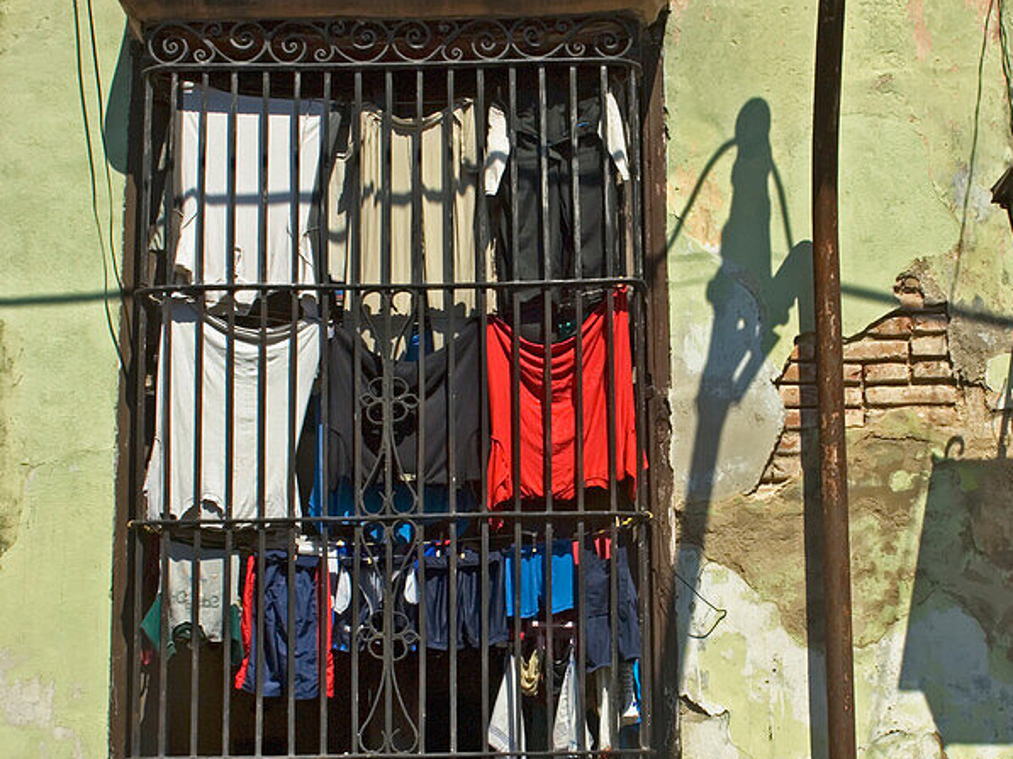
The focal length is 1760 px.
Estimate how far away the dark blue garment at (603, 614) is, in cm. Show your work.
Edge pixels: (593, 549), (597, 669)
True span ~ 31.6 cm
Apparent span = sqrt((597 - 593)**2 + (669 - 549)**2) = 120 px
Distance = focal length * true span / apparent span = 1760 * 31.6 / 120 = 463.5 cm
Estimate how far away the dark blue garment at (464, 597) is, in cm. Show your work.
Edge pixels: (467, 549), (467, 647)
True span ~ 25.9 cm
Apparent span = 647 - 549 = 98 px
Distance = focal length * true span / apparent span = 1760 * 25.9 / 98 = 465.1 cm
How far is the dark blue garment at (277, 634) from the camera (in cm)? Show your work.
Edge pixels: (284, 552), (275, 698)
True span ~ 38.3 cm
Apparent span = sqrt((284 - 275)**2 + (698 - 552)**2) = 146 px
Distance = focal length * true span / apparent span = 1760 * 38.3 / 146 = 461.7 cm
